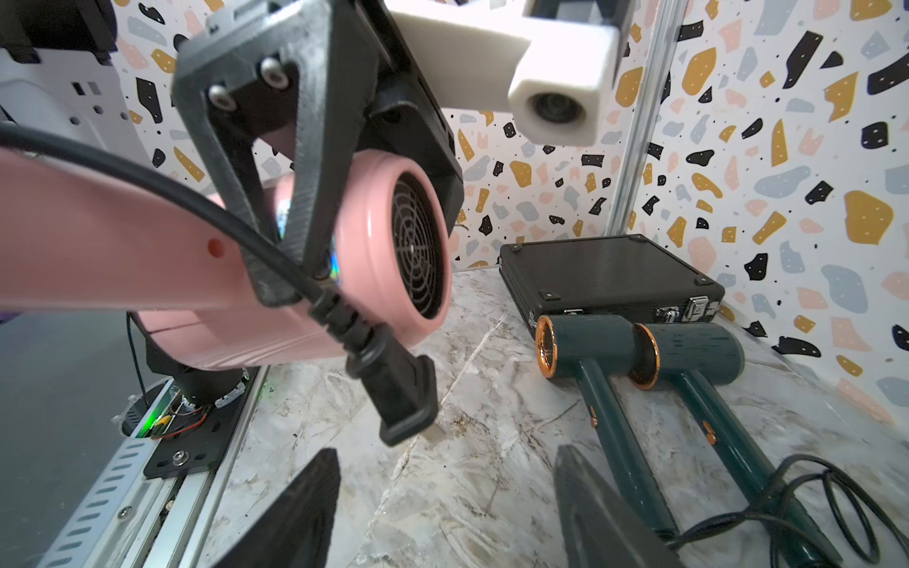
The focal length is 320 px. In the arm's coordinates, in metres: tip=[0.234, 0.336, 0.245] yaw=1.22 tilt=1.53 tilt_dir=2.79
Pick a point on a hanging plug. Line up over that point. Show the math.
Hanging plug: pixel (394, 388)
Going straight down, the gripper lands: below the picture
Error right in the picture: about -0.016 m
Error up in the picture: about 0.007 m
Picture right, in the arm's axes = (cos(yaw), sin(yaw)) = (cos(1.22), sin(1.22)) = (0.344, 0.939)
Picture up, in the arm's axes = (-sin(yaw), cos(yaw)) = (-0.939, 0.344)
Move = error right * picture right + error up * picture up = -0.016 * (0.344, 0.939) + 0.007 * (-0.939, 0.344) = (-0.012, -0.013) m
New position = tip + move = (0.234, 0.336) + (-0.012, -0.013) = (0.222, 0.323) m
Length of the move = sqrt((-0.012)^2 + (-0.013)^2) = 0.018 m
Already lined up (within 0.02 m)? 0.018 < 0.02, so yes
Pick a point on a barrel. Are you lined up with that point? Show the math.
Barrel: pixel (375, 235)
Going straight down, the gripper lands: below the picture
Error right in the picture: about -0.022 m
Error up in the picture: about 0.027 m
Picture right, in the arm's axes = (cos(yaw), sin(yaw)) = (cos(1.22), sin(1.22)) = (0.344, 0.939)
Picture up, in the arm's axes = (-sin(yaw), cos(yaw)) = (-0.939, 0.344)
Move = error right * picture right + error up * picture up = -0.022 * (0.344, 0.939) + 0.027 * (-0.939, 0.344) = (-0.033, -0.011) m
New position = tip + move = (0.234, 0.336) + (-0.033, -0.011) = (0.201, 0.325) m
Length of the move = sqrt((-0.033)^2 + (-0.011)^2) = 0.035 m
Lined up (within 0.02 m)? 0.035 >= 0.02, so no
